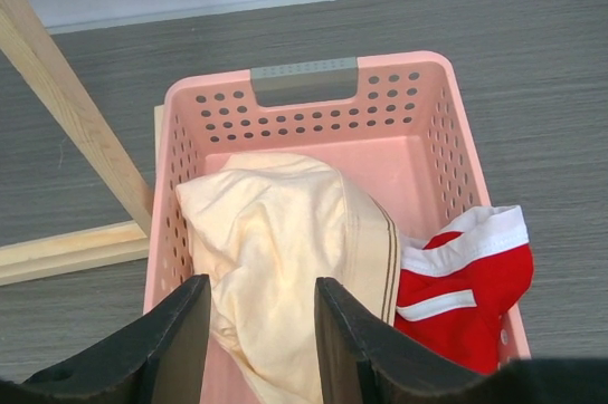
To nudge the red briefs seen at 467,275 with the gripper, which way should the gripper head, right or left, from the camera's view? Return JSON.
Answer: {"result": "right"}
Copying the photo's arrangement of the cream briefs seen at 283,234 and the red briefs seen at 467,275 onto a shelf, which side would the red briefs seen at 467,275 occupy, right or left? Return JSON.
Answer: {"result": "right"}
